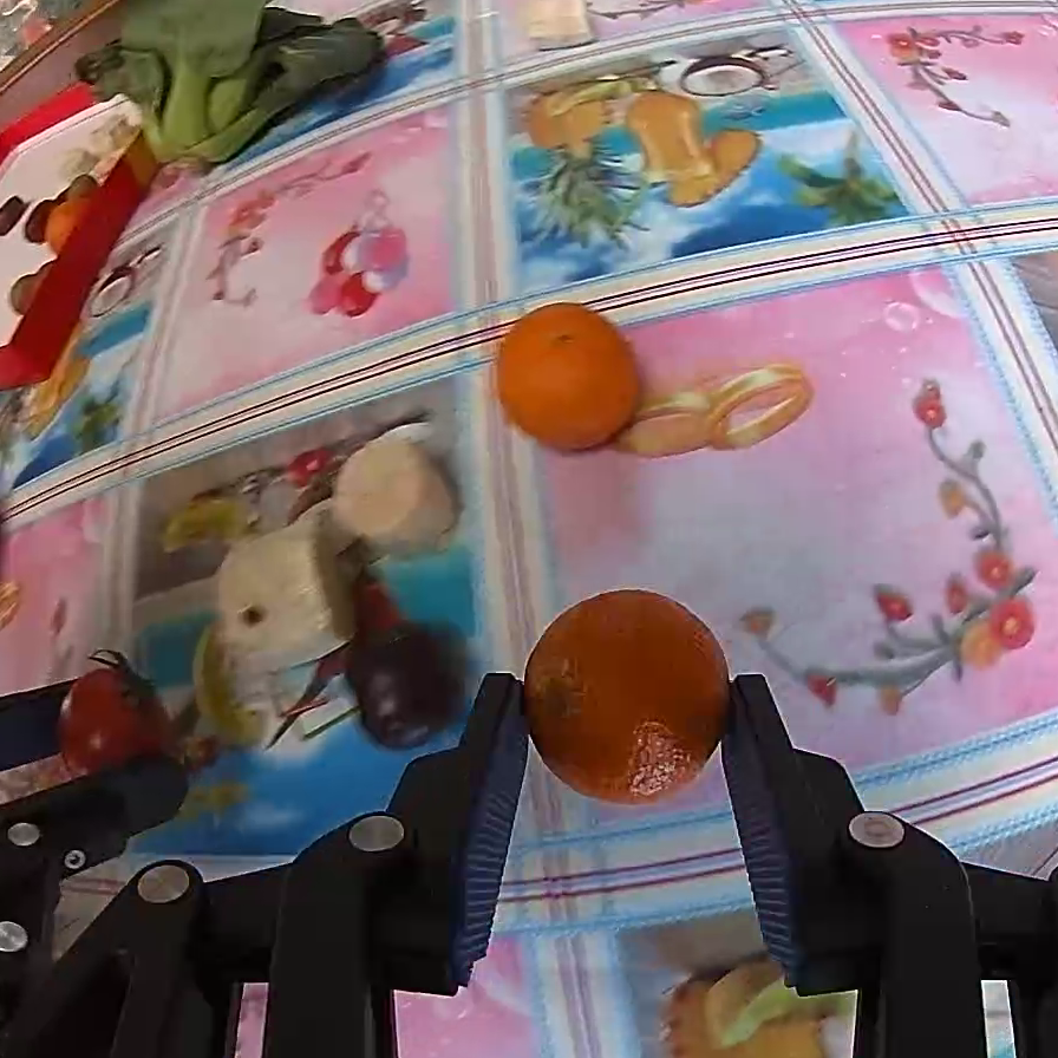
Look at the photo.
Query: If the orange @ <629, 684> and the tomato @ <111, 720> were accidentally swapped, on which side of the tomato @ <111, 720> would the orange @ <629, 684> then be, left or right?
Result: left
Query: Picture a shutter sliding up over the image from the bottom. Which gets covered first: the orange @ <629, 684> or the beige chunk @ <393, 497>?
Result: the orange
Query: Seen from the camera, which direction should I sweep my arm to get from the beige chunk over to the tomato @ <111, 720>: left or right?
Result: left
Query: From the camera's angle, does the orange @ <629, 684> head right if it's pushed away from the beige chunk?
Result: yes
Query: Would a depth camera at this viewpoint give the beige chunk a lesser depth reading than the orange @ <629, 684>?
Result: no
